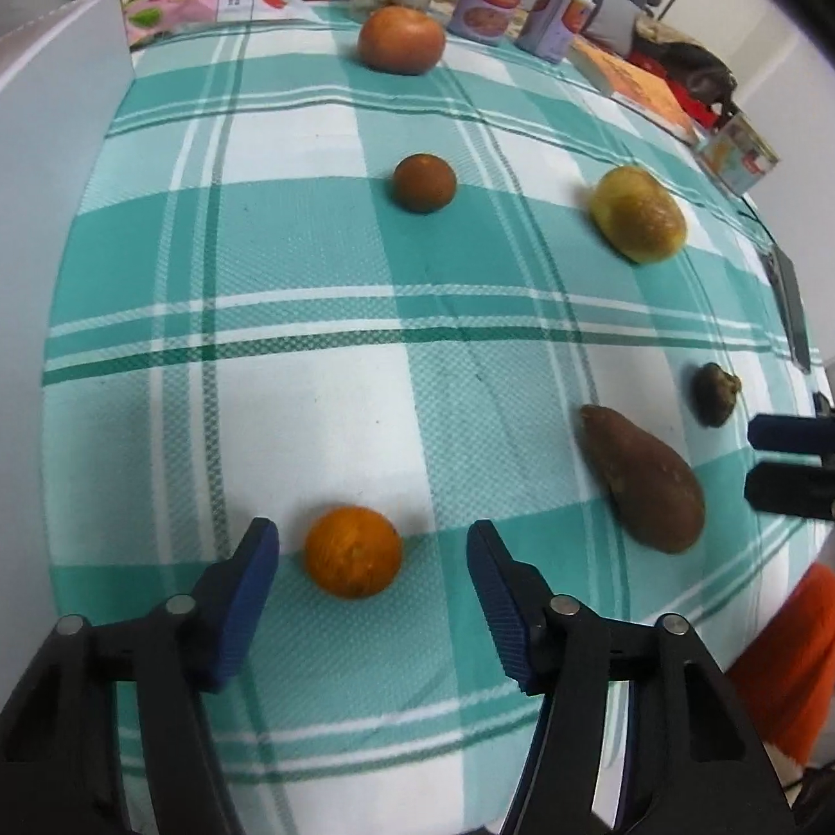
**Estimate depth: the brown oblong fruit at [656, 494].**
Roughly 13.5 cm

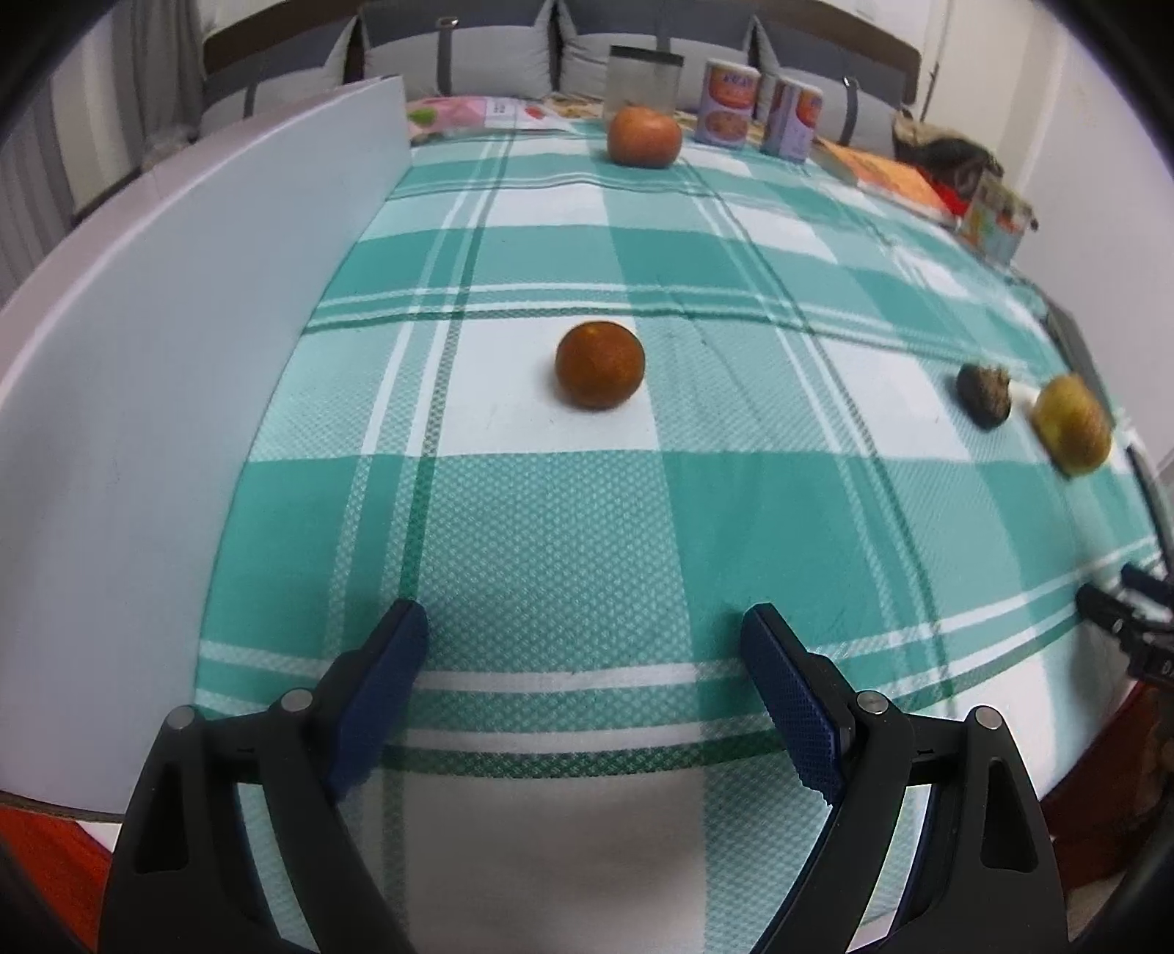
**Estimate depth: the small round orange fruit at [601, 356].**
Roughly 14.4 cm

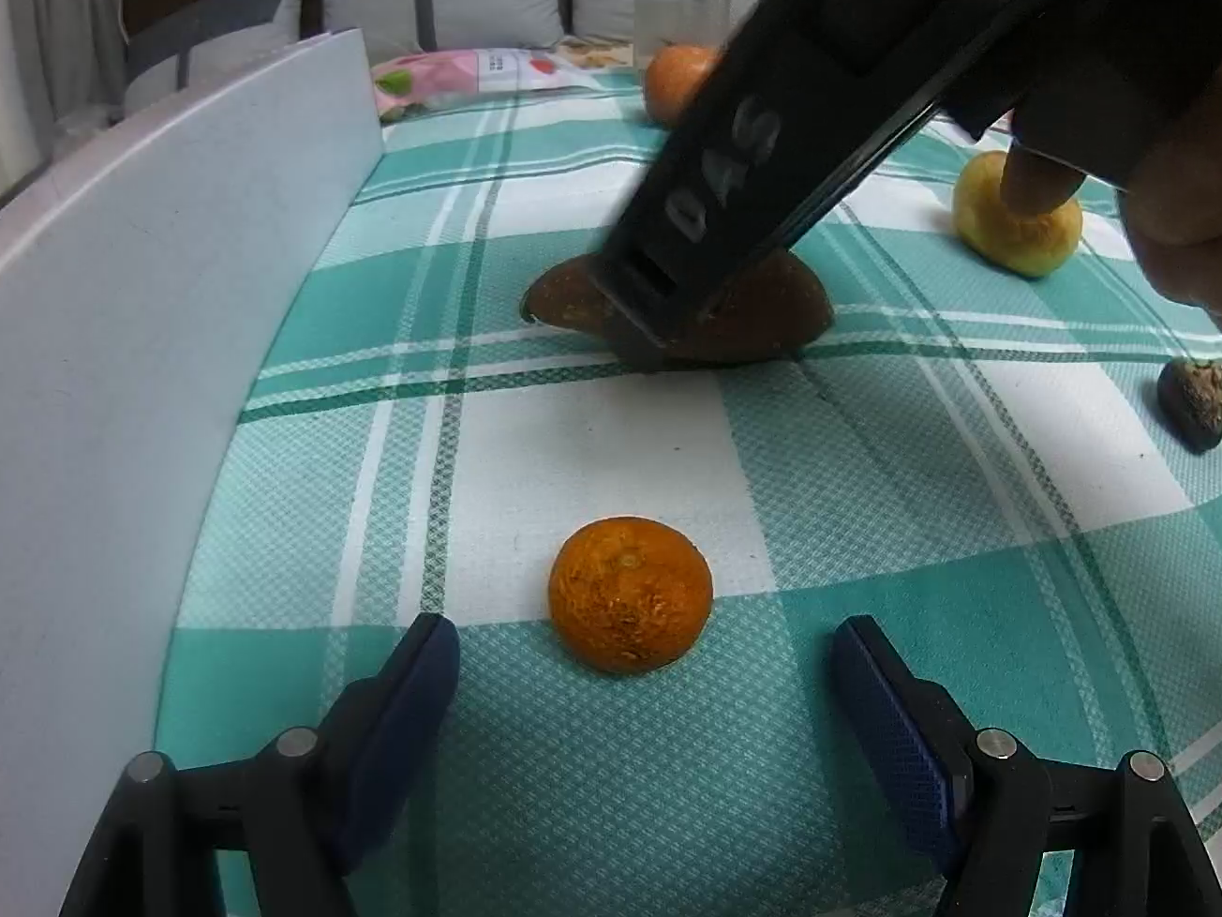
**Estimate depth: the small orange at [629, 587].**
Roughly 10.3 cm

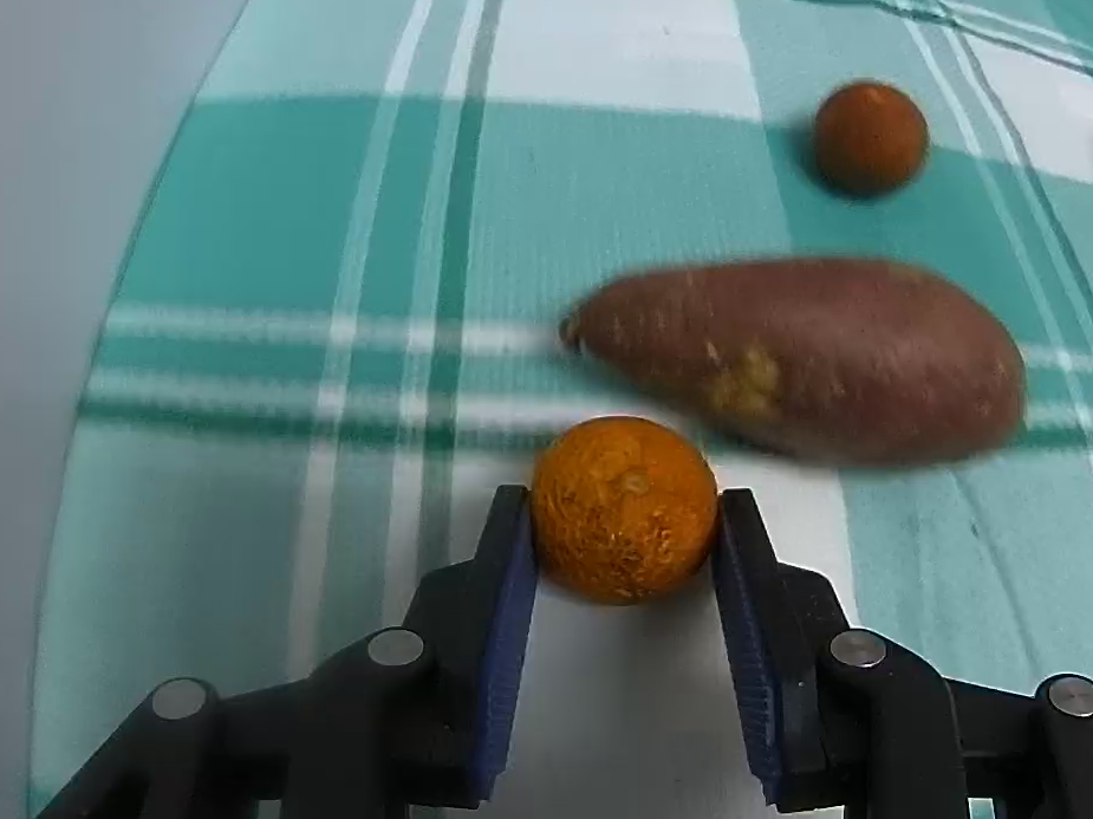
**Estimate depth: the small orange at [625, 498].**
Roughly 10.5 cm

